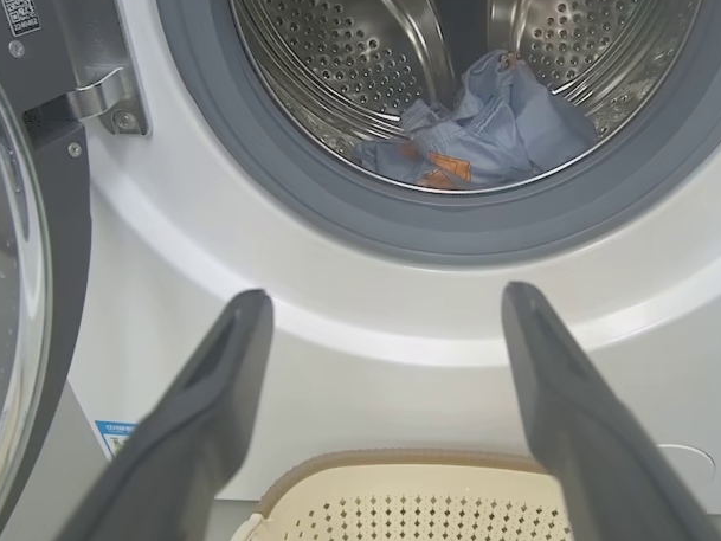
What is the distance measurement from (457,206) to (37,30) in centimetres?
25.6

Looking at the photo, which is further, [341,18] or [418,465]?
[341,18]

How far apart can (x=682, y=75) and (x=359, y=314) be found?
0.251 metres

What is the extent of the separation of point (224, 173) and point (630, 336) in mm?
280

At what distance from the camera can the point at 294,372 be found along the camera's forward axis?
0.425m

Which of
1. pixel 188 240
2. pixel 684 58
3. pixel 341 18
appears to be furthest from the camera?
pixel 341 18

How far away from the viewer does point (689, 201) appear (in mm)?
328

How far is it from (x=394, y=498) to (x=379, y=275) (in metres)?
0.188

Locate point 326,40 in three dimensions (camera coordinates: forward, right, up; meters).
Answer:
(0.562, -0.035, 0.230)

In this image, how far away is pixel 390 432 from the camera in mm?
457

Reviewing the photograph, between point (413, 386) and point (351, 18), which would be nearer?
point (413, 386)

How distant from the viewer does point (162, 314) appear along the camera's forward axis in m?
0.401

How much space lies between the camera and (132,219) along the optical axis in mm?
356

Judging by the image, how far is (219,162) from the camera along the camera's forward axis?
34.2cm

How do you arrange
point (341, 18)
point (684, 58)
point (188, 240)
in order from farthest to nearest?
1. point (341, 18)
2. point (188, 240)
3. point (684, 58)

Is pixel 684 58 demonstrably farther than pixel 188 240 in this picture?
No

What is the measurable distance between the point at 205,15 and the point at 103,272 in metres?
0.183

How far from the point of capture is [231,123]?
0.322 meters

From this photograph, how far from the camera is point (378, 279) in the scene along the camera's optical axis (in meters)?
0.389

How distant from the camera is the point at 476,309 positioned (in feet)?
1.299

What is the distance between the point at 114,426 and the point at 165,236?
0.673 feet

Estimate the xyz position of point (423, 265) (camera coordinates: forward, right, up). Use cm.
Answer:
(38.0, 4.2, 0.2)

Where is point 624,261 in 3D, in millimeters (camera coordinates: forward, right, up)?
(359, 169, 5)
